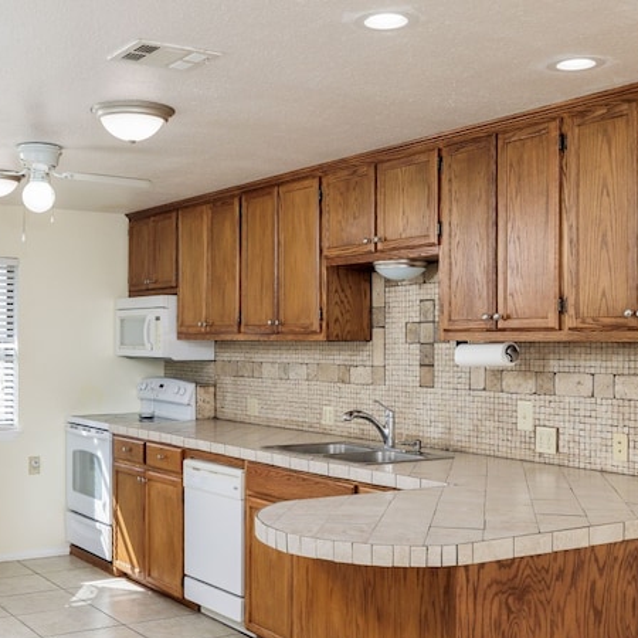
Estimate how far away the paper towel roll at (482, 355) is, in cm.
388.7
